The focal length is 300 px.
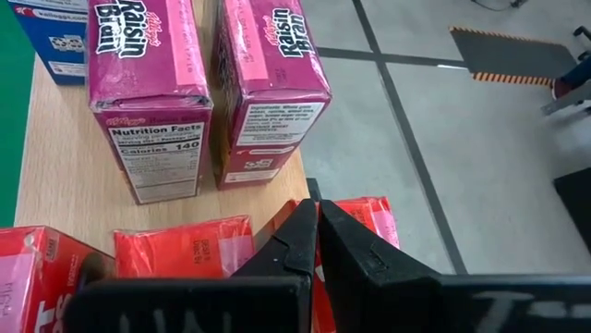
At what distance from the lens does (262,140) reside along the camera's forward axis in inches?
6.24

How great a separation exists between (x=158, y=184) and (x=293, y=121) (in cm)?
9.2

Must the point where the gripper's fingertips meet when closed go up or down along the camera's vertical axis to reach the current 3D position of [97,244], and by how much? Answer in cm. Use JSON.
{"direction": "down", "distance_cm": 3.3}

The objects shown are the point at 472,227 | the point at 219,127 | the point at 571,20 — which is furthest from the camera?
the point at 571,20

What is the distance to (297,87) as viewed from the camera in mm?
133

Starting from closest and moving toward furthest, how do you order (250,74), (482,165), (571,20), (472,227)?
(250,74) → (472,227) → (482,165) → (571,20)

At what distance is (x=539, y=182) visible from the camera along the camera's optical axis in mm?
1825

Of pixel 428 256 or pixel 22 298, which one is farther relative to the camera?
pixel 428 256

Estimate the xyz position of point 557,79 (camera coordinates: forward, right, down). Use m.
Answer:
(2.359, 2.094, -0.680)

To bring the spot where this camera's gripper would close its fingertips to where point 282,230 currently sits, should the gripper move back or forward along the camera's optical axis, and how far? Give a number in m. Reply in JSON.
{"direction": "back", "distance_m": 0.030}

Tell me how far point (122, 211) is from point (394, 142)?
156.3 centimetres

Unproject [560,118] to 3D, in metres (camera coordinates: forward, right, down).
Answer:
(2.195, 1.976, -0.339)

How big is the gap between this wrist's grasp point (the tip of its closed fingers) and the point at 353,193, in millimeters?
1339

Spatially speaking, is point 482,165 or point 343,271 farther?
point 482,165

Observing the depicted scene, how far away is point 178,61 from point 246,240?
0.07 meters

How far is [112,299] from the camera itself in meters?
0.03

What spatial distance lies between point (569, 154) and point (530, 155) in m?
0.39

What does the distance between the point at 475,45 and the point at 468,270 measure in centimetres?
169.0

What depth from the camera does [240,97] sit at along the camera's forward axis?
12.7 centimetres

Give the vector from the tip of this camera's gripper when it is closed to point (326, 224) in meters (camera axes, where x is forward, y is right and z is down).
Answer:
(-0.021, -0.001, -0.001)

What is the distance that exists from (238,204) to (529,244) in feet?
6.34

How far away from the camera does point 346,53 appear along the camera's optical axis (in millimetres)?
1794

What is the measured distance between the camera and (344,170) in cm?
145.2

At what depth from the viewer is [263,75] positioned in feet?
0.42

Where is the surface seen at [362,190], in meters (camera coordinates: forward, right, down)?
(1.437, 0.328, 0.120)

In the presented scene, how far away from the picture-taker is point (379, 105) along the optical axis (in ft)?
5.55
